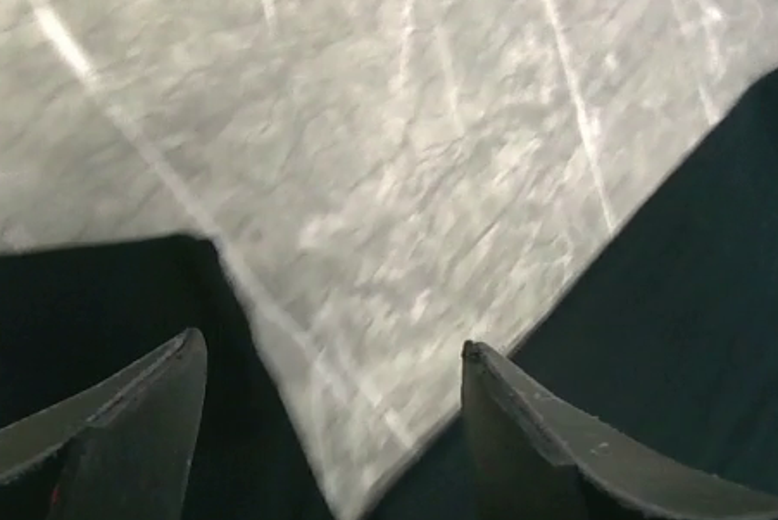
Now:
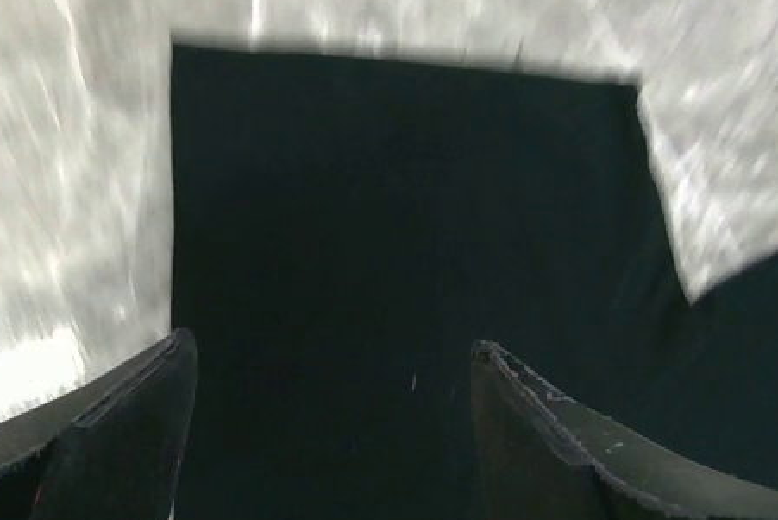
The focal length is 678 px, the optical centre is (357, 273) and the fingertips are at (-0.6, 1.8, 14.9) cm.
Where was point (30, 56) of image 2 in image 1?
out of view
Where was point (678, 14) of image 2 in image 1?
[274, 130]
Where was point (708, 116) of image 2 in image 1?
[338, 262]
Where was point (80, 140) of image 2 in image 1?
out of view
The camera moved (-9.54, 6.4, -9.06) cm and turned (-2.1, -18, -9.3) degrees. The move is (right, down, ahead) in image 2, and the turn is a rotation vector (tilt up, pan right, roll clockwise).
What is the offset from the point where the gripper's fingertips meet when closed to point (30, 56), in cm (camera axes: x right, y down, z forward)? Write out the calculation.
Same point in image 1: out of view, so can't triangulate
Estimated depth ≈ 22.5 cm
Right of the camera ≈ -11.0 cm
Down from the camera ≈ -7.3 cm
Offset = (right, down, depth) − fingertips = (-11.0, -7.3, 22.5) − (-0.6, 1.8, 14.9) = (-10.4, -9.1, 7.6) cm
Between the fingers? no
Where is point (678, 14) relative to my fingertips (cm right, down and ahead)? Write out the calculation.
Same point in image 1: (274, 130)
Lens distortion: small
Corrected for the turn = (274, 130) rotated by (2.1, 18, 9.3) degrees = (516, 107)
Disparity in x = 516 − 678 = -162 px
Pixels from centre = 516 − 357 = 159 px
Depth = (focal length × move right − pixels from centre × move ahead) / disparity = (678 × (-9.54) − 159 × (-9.06)) / (-162) = (-6468.12 − (-1440.54)) / (-162) = -5027.58 / (-162) = 31.0 cm
Right of the camera ≈ 14.9 cm
Down from the camera ≈ -12.0 cm
Offset = (right, down, depth) − fingertips = (14.9, -12.0, 31.0) − (-0.6, 1.8, 14.9) = (15.5, -13.8, 16.1) cm
Between the fingers? no
